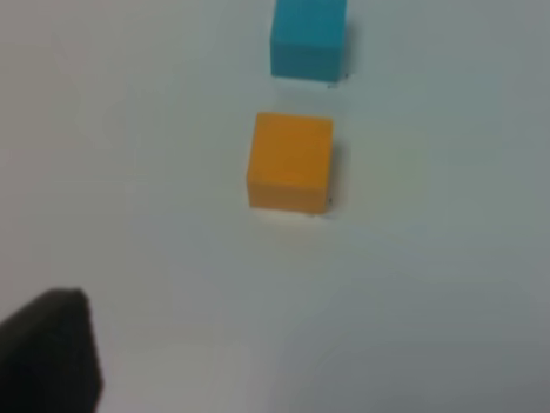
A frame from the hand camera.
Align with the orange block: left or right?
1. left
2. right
1
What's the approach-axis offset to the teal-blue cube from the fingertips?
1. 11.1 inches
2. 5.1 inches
1
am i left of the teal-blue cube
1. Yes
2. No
2
